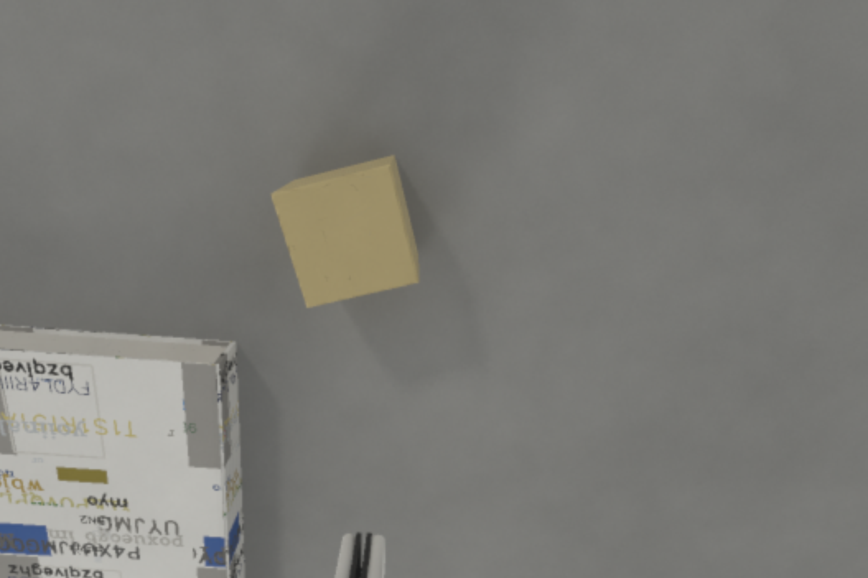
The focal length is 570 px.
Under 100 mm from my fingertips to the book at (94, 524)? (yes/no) No
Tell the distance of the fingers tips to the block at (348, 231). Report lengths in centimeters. Around 9.2 cm, I'd say.
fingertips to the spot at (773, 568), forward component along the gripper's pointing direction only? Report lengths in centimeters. Roughly 11.4 cm ahead of the tips.
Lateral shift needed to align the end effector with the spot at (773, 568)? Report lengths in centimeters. Close to 17.7 cm to the right.
